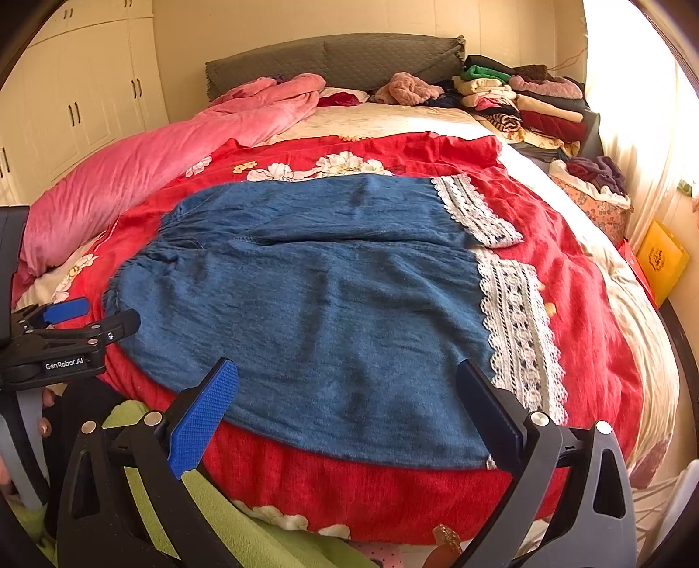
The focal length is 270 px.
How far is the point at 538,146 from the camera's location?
1.158 metres

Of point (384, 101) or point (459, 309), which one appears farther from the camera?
point (384, 101)

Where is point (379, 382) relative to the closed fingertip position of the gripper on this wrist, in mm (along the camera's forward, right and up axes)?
(48, 21, -29)

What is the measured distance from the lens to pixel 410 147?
0.502 meters

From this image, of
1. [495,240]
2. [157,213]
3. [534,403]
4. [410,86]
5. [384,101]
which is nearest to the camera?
[534,403]

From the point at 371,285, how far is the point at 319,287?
4.7 cm

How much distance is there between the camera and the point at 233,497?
0.157 metres

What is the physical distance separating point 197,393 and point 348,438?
0.117m

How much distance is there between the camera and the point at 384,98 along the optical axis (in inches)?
57.06

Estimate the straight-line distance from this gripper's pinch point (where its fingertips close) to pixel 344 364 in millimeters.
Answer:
63

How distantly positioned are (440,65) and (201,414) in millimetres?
2253

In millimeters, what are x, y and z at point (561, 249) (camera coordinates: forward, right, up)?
(290, 306, 54)

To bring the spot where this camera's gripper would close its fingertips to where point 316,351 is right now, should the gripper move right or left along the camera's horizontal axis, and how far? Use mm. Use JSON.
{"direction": "left", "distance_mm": 24}

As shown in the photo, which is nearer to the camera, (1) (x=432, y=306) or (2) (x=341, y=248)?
(1) (x=432, y=306)

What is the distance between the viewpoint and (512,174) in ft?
1.521

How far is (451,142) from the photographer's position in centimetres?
48.0

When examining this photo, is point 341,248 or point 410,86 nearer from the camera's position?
point 341,248

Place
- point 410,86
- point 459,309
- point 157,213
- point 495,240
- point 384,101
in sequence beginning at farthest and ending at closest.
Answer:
point 384,101 → point 410,86 → point 157,213 → point 495,240 → point 459,309

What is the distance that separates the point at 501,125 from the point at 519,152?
19.8 cm

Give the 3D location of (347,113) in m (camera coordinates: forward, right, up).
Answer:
(1.156, 0.003, 0.882)

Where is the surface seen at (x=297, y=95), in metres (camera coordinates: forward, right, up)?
(1.258, -0.287, 1.121)

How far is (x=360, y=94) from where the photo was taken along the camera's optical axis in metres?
1.506

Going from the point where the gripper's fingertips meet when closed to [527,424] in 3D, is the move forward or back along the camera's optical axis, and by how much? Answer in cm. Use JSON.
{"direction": "back", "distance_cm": 7.0}

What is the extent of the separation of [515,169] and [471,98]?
1238 mm

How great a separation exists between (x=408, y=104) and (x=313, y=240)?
1583 mm

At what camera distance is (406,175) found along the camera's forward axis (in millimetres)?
438

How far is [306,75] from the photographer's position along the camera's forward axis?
4.383 feet
